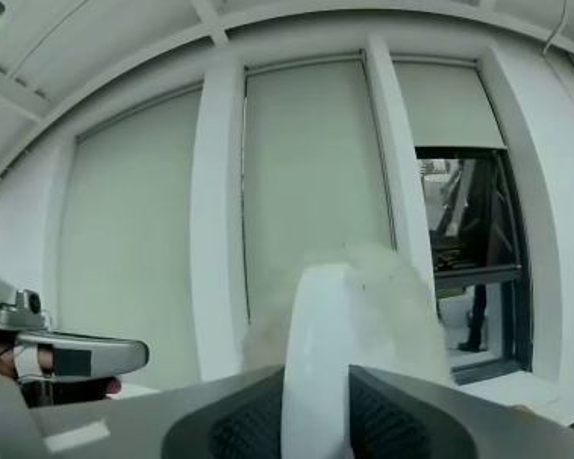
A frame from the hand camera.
As for the surface at (215, 135) and the surface at (137, 105), the farther away is the surface at (137, 105).
The z-distance from the camera to the surface at (232, 226) is 1.17 m.
The estimated distance from the surface at (426, 109) to the surface at (526, 206) is 0.85 m.
The 3D distance between the surface at (137, 105) and the surface at (232, 152) comes to 1.20 m.
Seen from the camera, the surface at (426, 109) lies at a depth of 1.19 m.
The surface at (526, 206) appears at a camera distance of 0.91 m.
